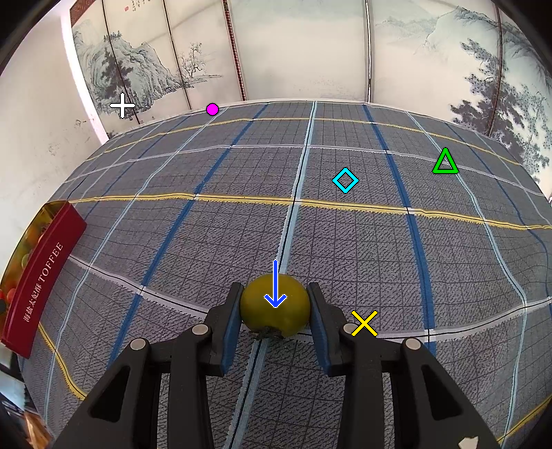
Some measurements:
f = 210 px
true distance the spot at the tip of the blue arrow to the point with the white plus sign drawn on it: 170.3cm.
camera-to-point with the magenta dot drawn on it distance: 45.0cm.
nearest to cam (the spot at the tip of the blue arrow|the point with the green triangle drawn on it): The spot at the tip of the blue arrow.
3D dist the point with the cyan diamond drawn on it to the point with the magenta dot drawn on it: 42.9cm.
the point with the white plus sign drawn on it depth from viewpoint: 100.6cm.
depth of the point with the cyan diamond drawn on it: 19.5cm.
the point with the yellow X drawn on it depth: 10.9cm.
